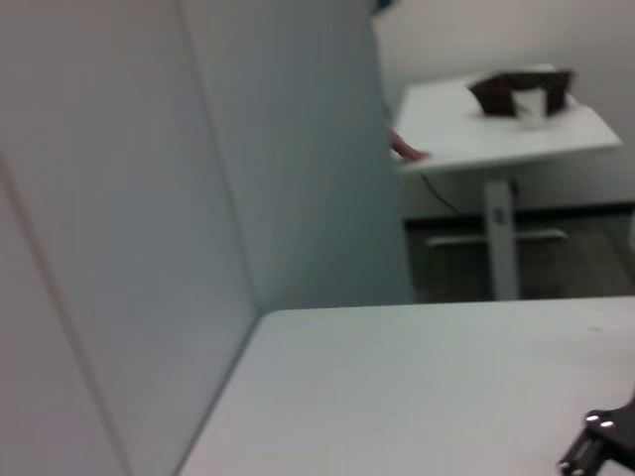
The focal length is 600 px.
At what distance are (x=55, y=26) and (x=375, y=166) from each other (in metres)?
0.79

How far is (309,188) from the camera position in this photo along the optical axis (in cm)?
99.8

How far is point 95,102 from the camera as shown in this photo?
0.55 metres

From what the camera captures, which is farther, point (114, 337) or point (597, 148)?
point (597, 148)

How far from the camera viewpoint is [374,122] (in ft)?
3.92

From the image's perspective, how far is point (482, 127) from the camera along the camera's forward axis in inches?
73.71

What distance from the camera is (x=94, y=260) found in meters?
0.53

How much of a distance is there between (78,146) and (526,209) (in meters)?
2.12

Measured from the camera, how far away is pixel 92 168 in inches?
21.12

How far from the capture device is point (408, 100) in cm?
240.3

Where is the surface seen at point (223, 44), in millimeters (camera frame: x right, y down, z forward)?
(-113, -256, 791)

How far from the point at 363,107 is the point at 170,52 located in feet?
1.78

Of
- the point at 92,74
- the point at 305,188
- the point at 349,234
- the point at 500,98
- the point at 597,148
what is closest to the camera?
the point at 92,74

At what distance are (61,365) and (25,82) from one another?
0.756ft

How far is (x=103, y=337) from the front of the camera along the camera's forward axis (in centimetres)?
54.3

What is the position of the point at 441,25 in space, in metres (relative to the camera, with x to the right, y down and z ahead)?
(0.482, -0.799, 2.257)

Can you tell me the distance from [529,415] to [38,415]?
1.489ft

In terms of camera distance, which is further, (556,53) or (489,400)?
(556,53)

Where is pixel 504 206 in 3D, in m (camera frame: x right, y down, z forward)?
(0.547, -0.095, 1.717)

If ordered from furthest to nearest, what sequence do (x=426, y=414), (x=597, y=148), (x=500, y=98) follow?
(x=500, y=98) > (x=597, y=148) > (x=426, y=414)

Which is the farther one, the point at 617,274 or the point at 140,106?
the point at 617,274

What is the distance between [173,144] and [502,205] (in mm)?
1256

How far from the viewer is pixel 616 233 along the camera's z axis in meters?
2.19
